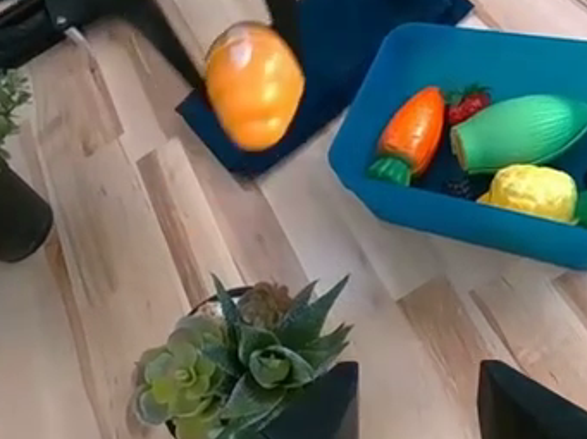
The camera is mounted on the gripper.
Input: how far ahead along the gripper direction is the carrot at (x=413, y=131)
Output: That'd be 30.3cm.
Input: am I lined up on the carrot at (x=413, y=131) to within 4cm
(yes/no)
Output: Yes.
